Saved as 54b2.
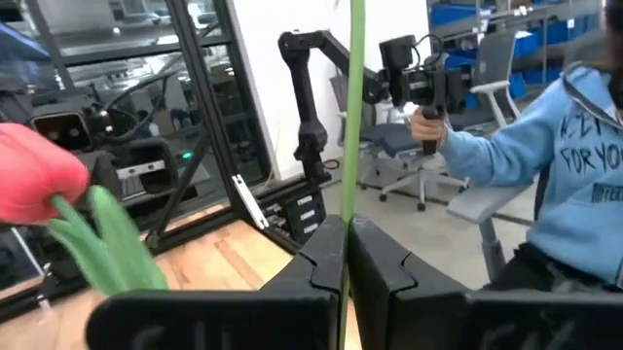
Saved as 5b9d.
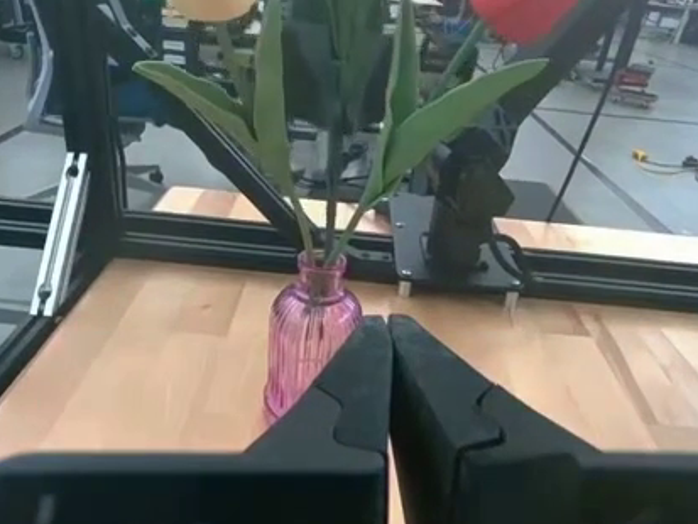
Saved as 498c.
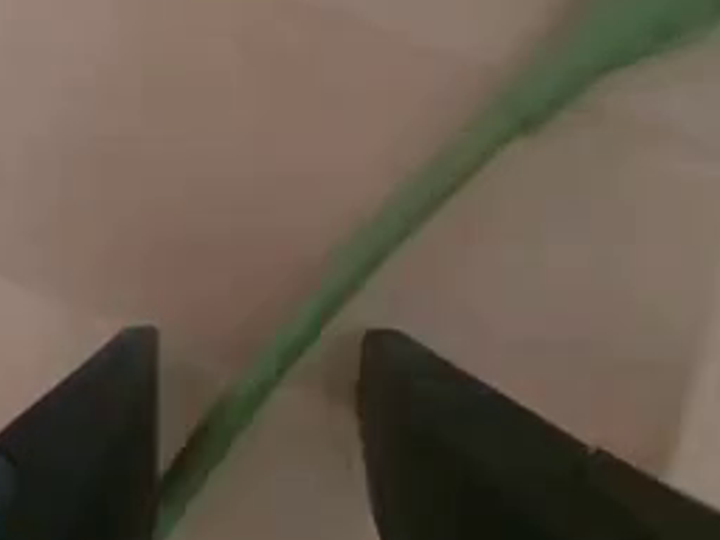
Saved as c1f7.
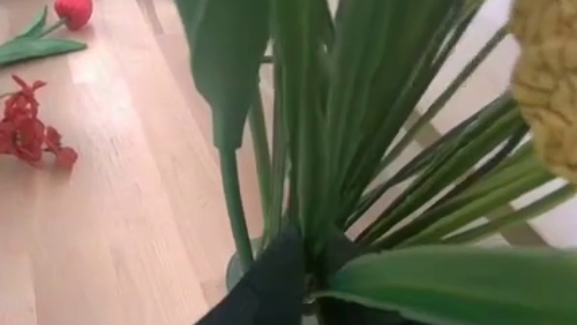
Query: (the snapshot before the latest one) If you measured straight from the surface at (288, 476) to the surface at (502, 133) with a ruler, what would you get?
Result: 49mm.
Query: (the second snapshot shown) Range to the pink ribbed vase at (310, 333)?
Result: 321mm.
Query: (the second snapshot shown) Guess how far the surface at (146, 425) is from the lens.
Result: 368mm.
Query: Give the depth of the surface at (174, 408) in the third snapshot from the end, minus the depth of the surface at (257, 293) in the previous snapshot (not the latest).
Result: 272mm.
